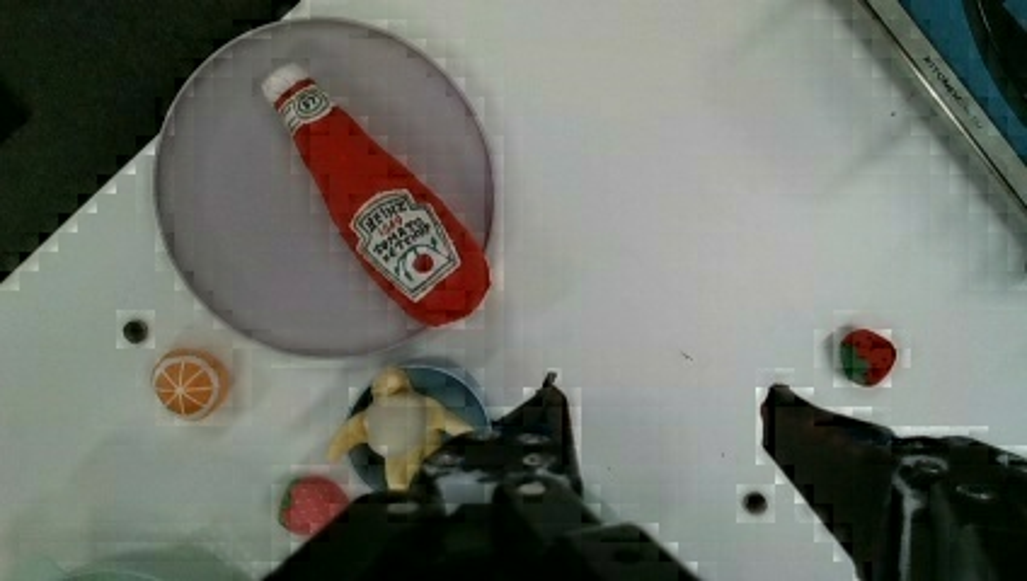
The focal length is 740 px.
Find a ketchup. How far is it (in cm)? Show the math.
Pixel: (381, 211)
Endpoints: (272, 104), (474, 306)
Size in pixels = sqrt((474 - 272)^2 + (306 - 104)^2) = 286 px
Real size ≈ 19.6 cm
Depth = focal length * real size / size in pixels = 740 * 19.6 / 286 = 50.7 cm
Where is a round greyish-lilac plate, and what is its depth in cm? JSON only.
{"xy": [228, 255], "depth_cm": 53.7}
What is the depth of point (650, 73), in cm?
54.7
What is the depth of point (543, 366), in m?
0.55
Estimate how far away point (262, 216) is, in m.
0.54
